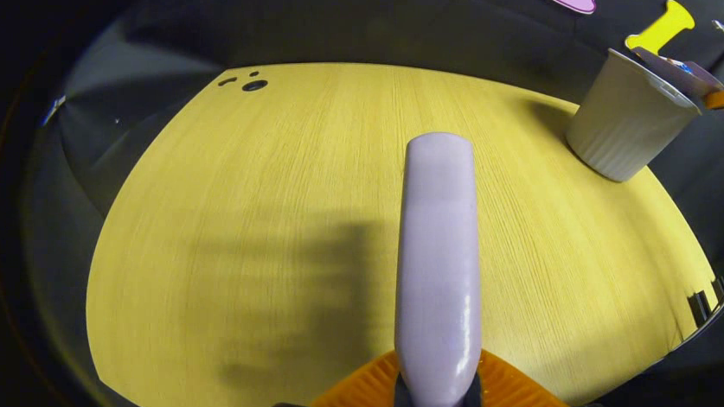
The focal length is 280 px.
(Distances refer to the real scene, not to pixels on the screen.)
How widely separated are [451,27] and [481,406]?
2.248ft

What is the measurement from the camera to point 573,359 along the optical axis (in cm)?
17.7

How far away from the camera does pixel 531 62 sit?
504 mm

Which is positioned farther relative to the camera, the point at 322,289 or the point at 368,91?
the point at 368,91

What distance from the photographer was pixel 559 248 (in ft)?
0.892

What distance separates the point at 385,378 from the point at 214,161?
386 mm

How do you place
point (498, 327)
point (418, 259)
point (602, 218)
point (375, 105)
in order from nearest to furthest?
point (418, 259)
point (498, 327)
point (602, 218)
point (375, 105)

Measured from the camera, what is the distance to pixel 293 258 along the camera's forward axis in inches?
10.55

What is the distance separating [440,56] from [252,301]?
65.1 cm

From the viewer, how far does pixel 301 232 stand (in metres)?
0.289

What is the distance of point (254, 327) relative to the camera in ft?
0.718

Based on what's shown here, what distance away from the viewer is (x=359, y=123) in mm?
425

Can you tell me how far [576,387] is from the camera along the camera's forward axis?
0.154 m

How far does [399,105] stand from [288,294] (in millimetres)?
393

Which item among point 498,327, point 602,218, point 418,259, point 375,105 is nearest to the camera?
point 418,259

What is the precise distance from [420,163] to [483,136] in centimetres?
34.2

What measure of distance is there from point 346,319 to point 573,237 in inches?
12.03

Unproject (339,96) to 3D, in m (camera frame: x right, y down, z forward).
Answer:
(-0.052, -0.226, 0.486)

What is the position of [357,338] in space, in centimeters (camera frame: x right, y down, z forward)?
(-1.0, 13.1, 21.4)

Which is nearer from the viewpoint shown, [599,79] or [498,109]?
[599,79]

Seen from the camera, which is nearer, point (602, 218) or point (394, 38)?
point (602, 218)

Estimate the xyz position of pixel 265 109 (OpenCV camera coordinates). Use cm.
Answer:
(-18.4, -19.1, 45.7)

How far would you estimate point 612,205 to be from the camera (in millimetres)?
326
